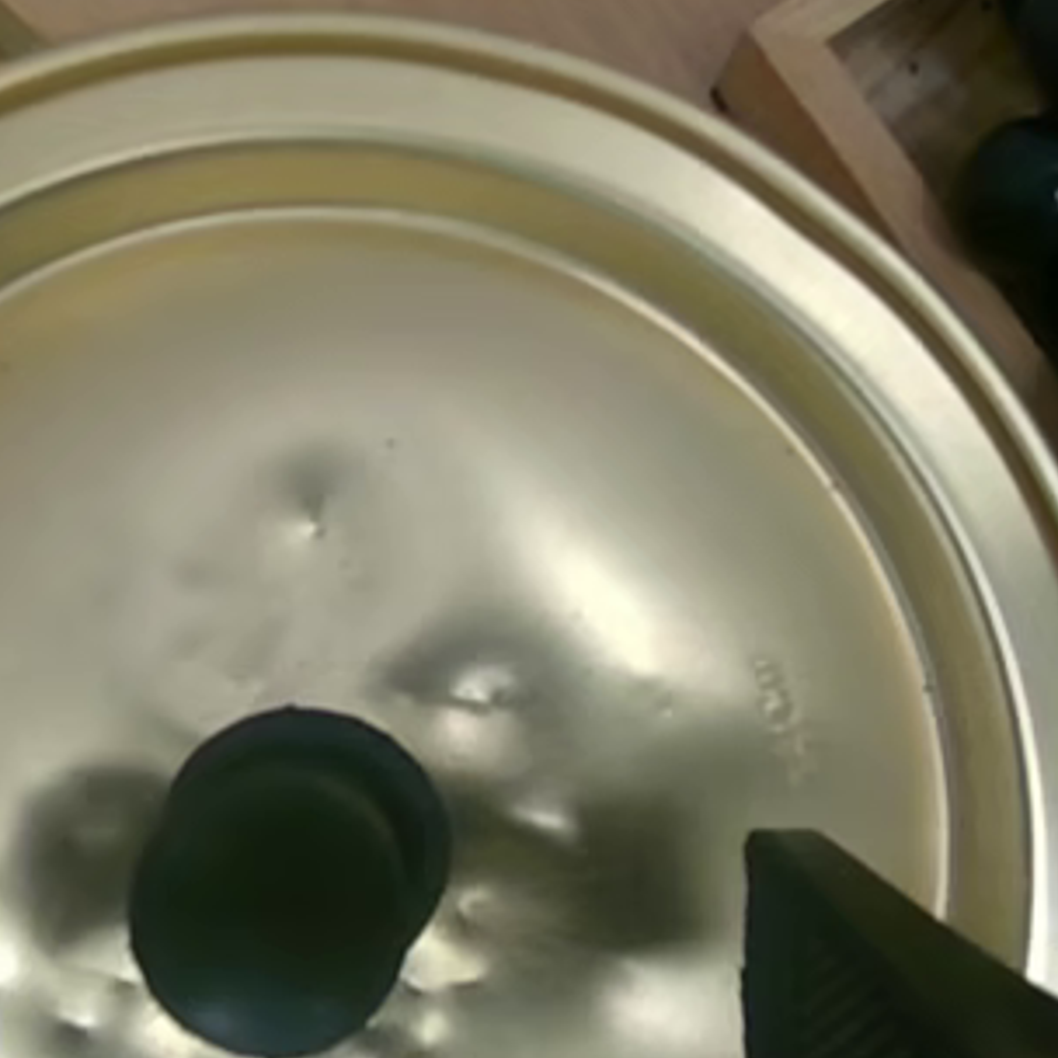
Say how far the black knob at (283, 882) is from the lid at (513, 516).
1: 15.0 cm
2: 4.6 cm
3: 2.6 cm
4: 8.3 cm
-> 2
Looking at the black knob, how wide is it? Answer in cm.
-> 2.4 cm
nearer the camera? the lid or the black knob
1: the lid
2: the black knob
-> 2
